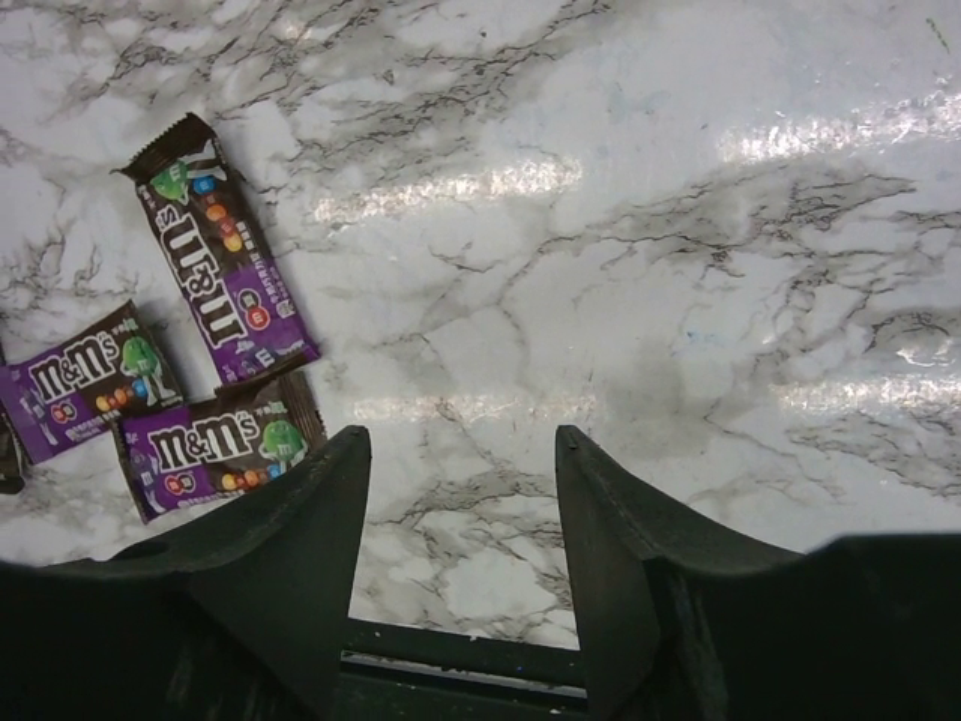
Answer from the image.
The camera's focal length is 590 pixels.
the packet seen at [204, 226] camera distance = 11.0 in
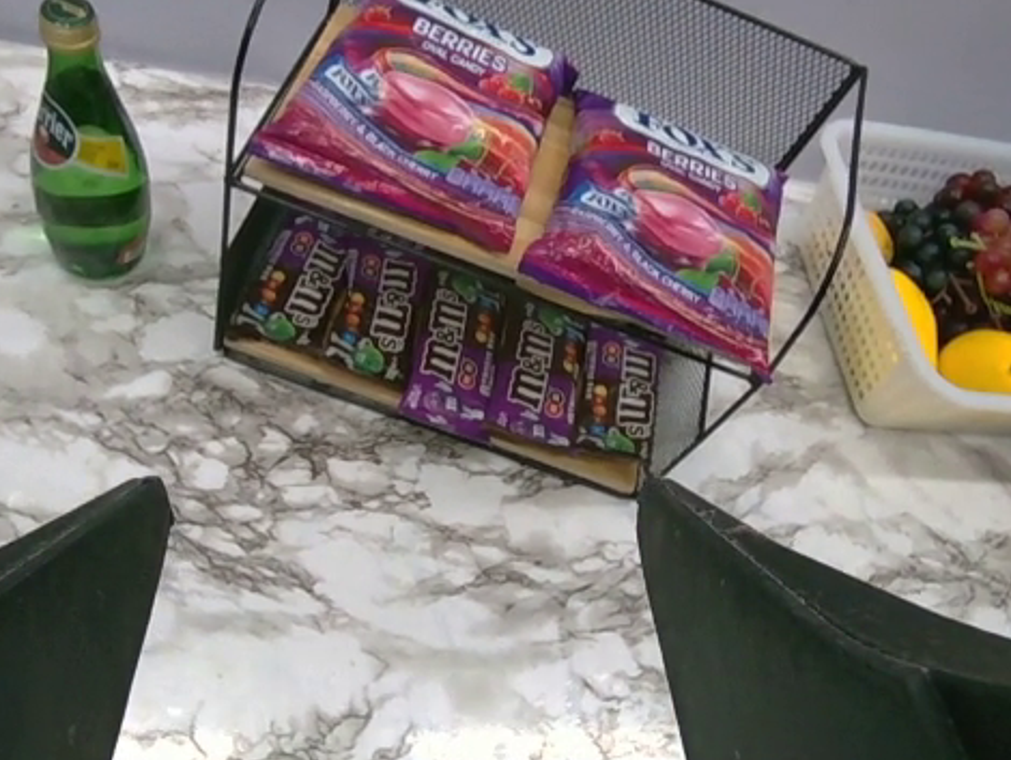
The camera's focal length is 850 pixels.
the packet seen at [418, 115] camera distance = 16.9 in
